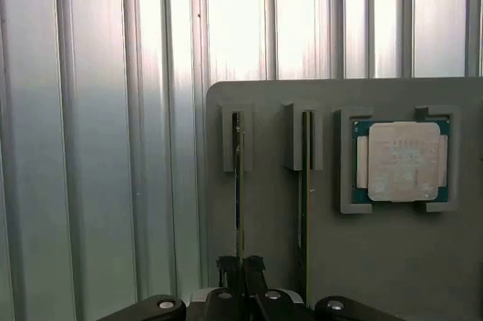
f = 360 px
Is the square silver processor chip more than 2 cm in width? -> Yes.
